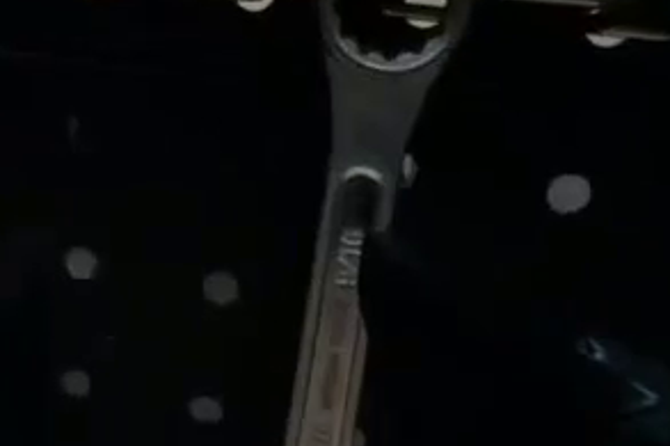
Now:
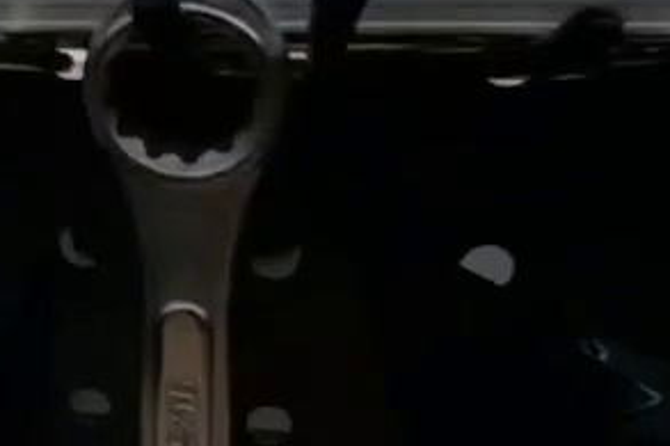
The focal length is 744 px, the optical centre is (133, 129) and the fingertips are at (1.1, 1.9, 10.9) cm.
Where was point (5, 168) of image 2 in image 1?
[182, 82]
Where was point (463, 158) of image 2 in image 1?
[565, 101]
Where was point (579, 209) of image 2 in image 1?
[650, 151]
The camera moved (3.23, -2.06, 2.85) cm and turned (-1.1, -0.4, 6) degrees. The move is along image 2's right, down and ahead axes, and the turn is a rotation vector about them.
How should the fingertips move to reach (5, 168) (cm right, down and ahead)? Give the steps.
Match in image 1: (182, 82)
Lens distortion: small
Without the rotation = (182, 82) rotated by (1.1, 0.4, -6) degrees = (181, 62)
Parallax in x = 181 − 5 = 176 px
Pixels from centre = 181 − 133 = 48 px
Depth = (focal length × move right − pixels from centre × move ahead) ÷ parallax = (744 × 3.23 − 48 × 2.85) ÷ 176 = (2403.12 − 136.8) ÷ 176 = 2266.32 ÷ 176 = 12.9 cm
Right of the camera = (x − centre x) × depth ÷ focal length = (5 − 133) × 12.9 ÷ 744 = -2.2 cm
Down from the camera = (y − centre y) × depth ÷ focal length = (168 − 129) × 12.9 ÷ 744 = 0.7 cm
Offset = (right, down, depth) − fingertips = (-2.2, 0.7, 12.9) − (1.1, 1.9, 10.9) = (-3.3, -1.2, 2.0) cm
Is that point where the fingertips would close? no
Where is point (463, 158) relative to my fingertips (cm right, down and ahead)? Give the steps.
Match in image 1: (565, 101)
Lens distortion: small
Without the rotation = (565, 101) rotated by (1.1, 0.4, -6) degrees = (567, 41)
Parallax in y = 41 − 158 = -117 px
Pixels from centre = 41 − 129 = -88 px
Depth = (focal length × move down − pixels from centre × move ahead) ÷ parallax = (744 × (-2.06) − (-88) × 2.85) ÷ (-117) = (-1532.64 − (-250.8)) ÷ (-117) = -1281.84 ÷ (-117) = 11.0 cm
Right of the camera = (x − centre x) × depth ÷ focal length = (463 − 133) × 11.0 ÷ 744 = 4.9 cm
Down from the camera = (y − centre y) × depth ÷ focal length = (158 − 129) × 11.0 ÷ 744 = 0.4 cm
Offset = (right, down, depth) − fingertips = (4.9, 0.4, 11.0) − (1.1, 1.9, 10.9) = (3.8, -1.5, 0.1) cm
Is that point where the fingertips would close? maybe
